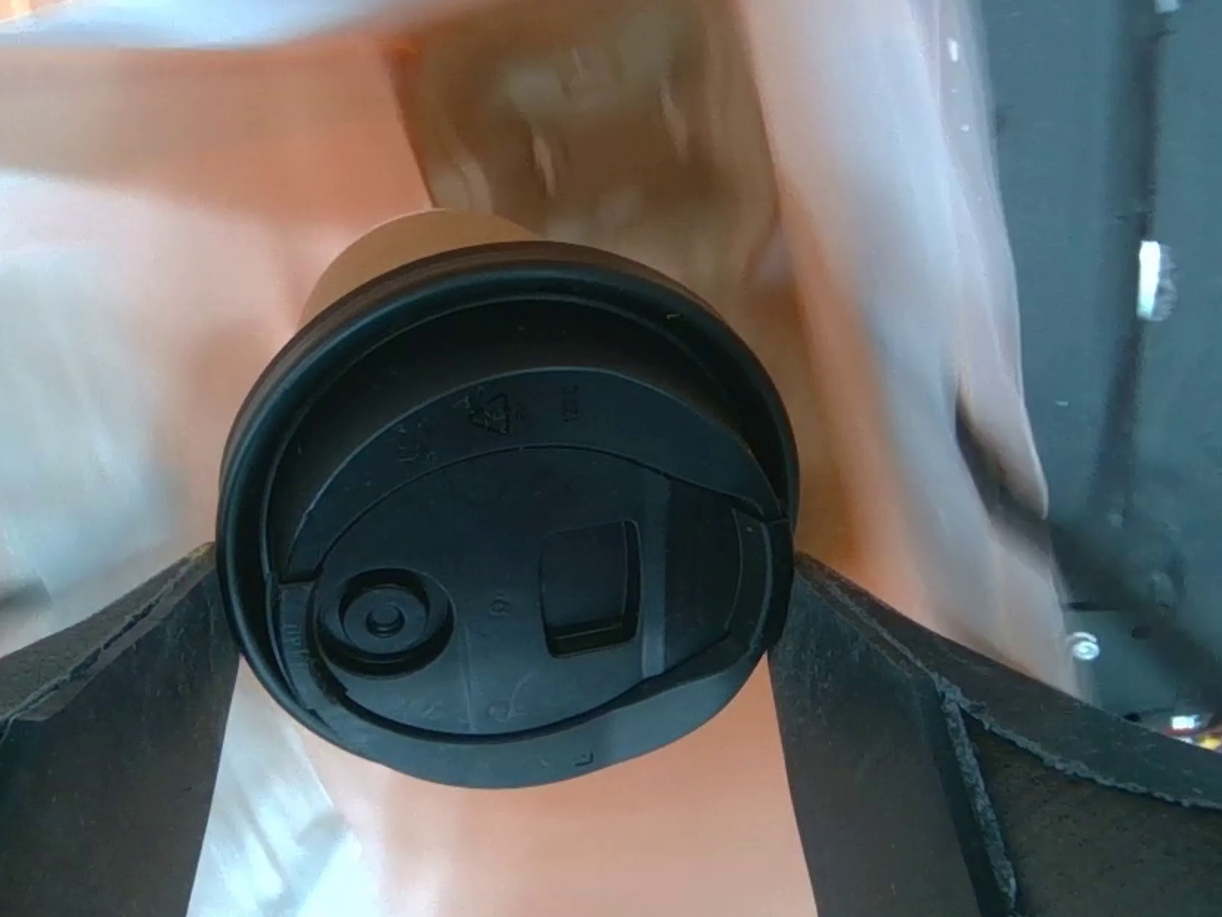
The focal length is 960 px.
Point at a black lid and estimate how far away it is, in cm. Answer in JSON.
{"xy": [509, 498], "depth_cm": 12.6}
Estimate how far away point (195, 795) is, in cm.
12.5
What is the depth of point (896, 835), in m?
0.100
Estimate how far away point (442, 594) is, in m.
0.131
